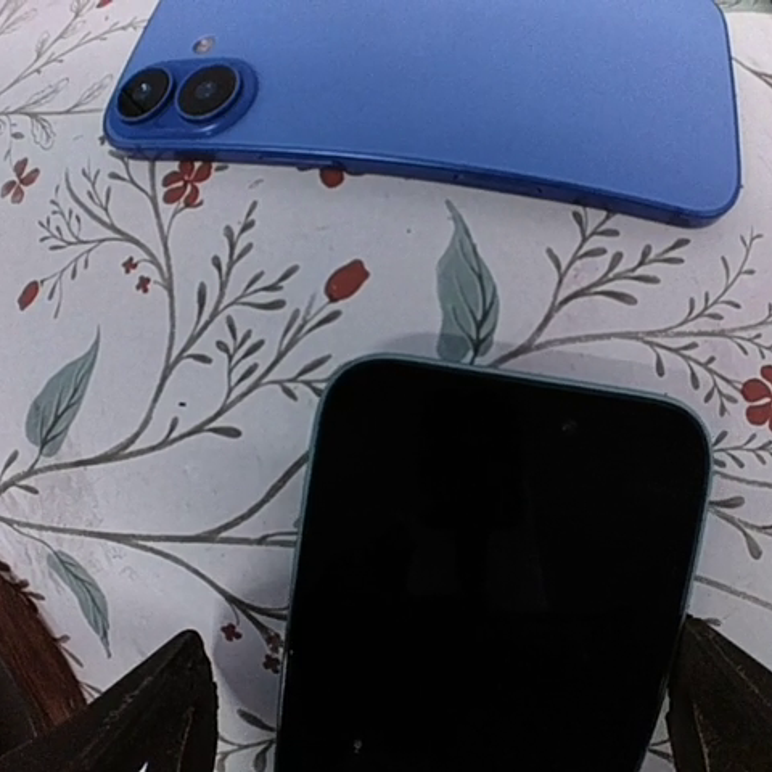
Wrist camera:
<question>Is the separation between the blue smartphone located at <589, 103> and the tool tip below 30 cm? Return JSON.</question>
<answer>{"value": true}</answer>
